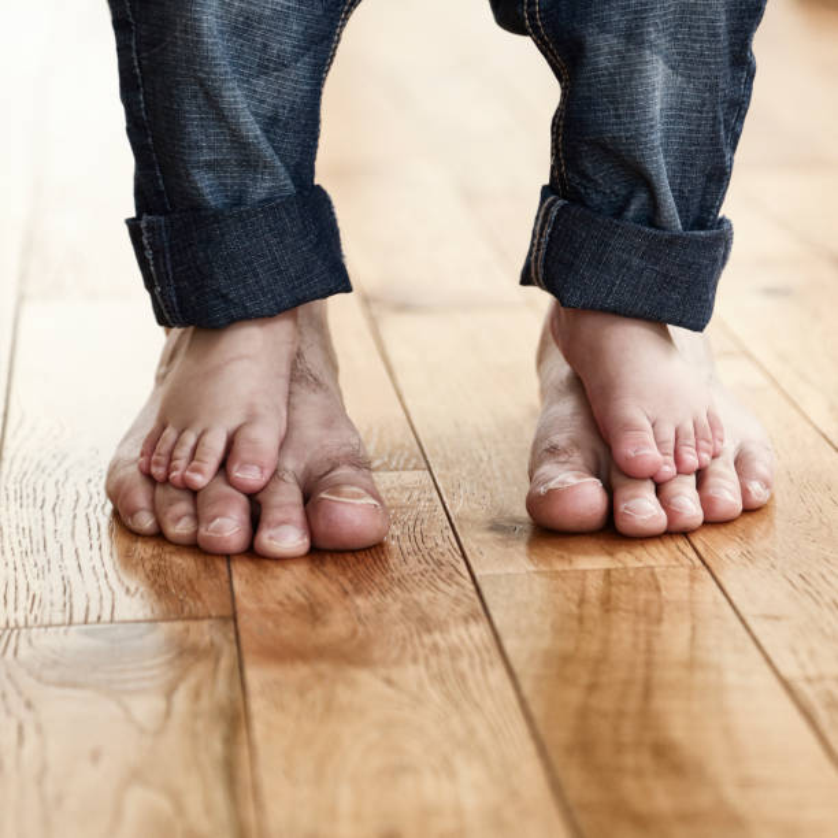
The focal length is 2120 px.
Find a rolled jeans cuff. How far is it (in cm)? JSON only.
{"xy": [238, 260], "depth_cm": 87.7}
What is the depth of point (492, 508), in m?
0.909
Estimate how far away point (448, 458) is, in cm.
96.3
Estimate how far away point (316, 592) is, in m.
0.828
